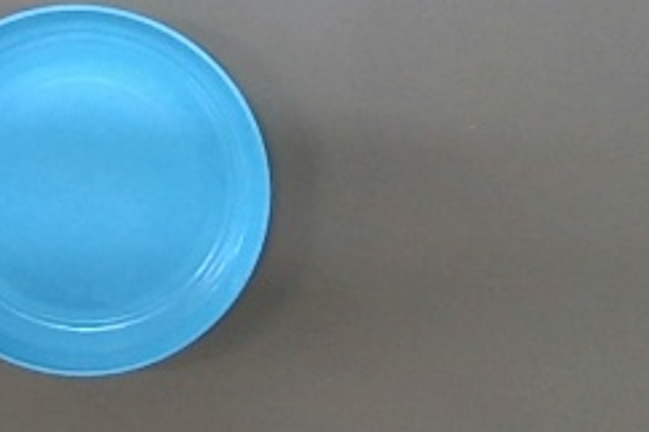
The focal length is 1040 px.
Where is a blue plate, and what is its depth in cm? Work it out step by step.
Pixel: (78, 188)
Endpoints: (78, 6), (78, 374)
Span in the image = 374 − 6 = 368 px
Actual span ≈ 19.5 cm
Distance = focal length × actual span / span in the image = 1040 × 19.5 / 368 = 55.1 cm
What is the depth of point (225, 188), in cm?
54.9
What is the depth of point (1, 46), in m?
0.54
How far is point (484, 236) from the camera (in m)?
0.56
